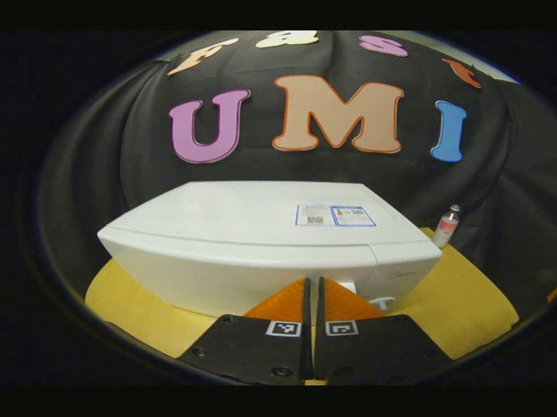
pixel 310,83 vs pixel 366,247, which is further away
Return JSON.
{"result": "pixel 310,83"}
pixel 376,199 vs pixel 269,131, which is further away
Return JSON.
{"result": "pixel 269,131"}
pixel 255,174 vs pixel 247,326, which is further away
Return JSON.
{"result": "pixel 255,174"}
what is distance between pixel 376,199 and pixel 247,326
Report lengths in inches. Return JSON.
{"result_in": 10.6}
